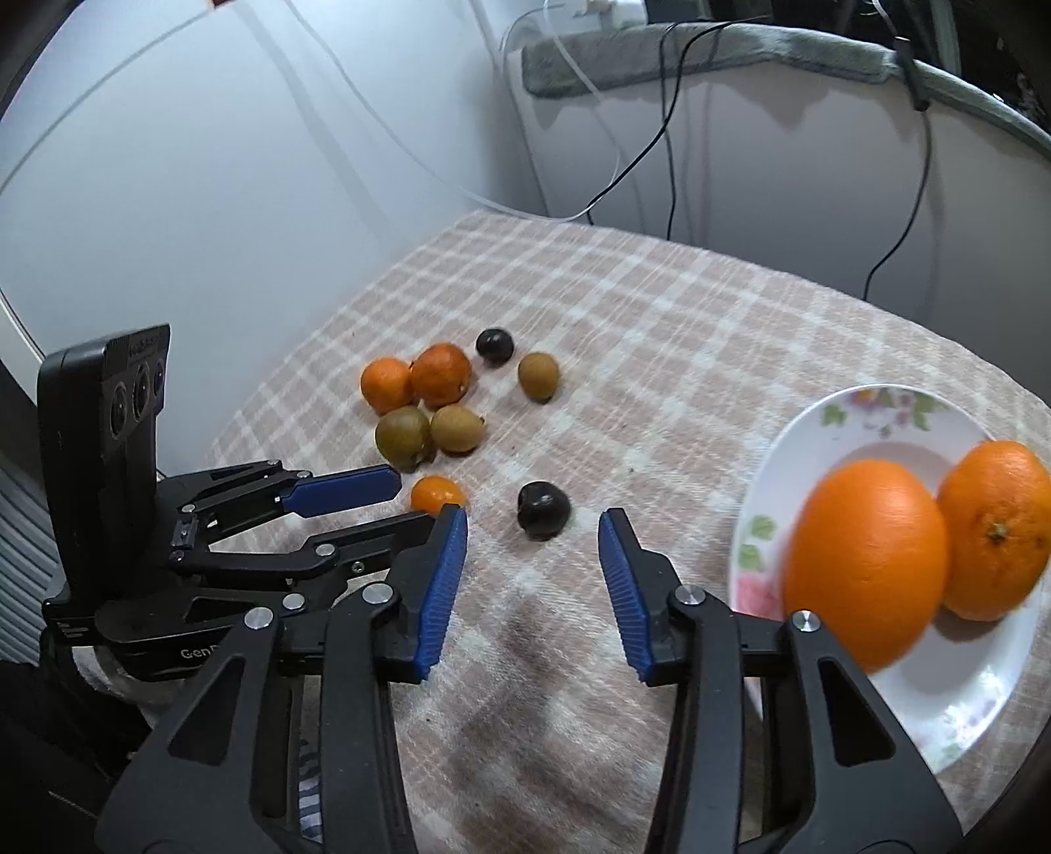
what move in the camera's directions, left/right, up/down and forward/back, gets the small orange fruit at (x=841, y=558) to where the dark round fruit at (x=545, y=508) is? Answer in m. Positive means right and up and forward.
-0.08, 0.00, 0.09
For grasp planning: is the width of the dark round fruit at (x=545, y=508) less than 0.05 m? (Y/N)
Y
